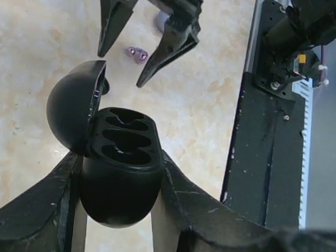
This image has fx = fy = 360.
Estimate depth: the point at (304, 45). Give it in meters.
Looks like 0.569 meters.
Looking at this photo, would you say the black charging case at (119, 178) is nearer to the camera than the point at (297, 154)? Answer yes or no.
Yes.
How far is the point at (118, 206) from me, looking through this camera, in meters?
Roughly 0.099 meters.
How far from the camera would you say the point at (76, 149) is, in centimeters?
That's 11.1 centimeters.
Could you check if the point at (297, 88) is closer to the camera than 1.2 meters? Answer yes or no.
Yes.
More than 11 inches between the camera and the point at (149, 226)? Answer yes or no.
Yes.
